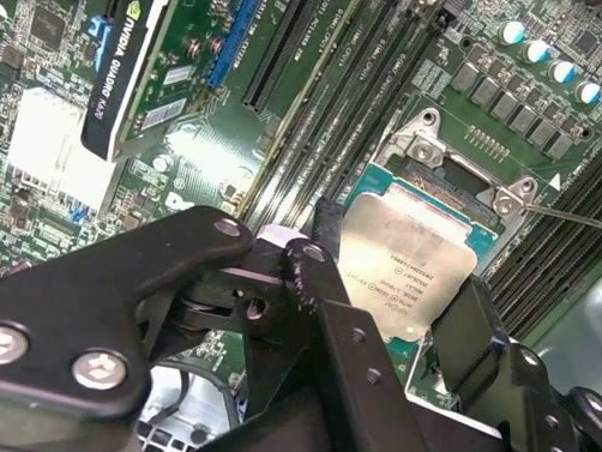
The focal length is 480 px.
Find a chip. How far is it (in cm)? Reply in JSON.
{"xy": [48, 24], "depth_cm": 19.5}
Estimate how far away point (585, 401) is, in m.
0.111
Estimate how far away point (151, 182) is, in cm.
22.7
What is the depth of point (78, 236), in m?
0.241
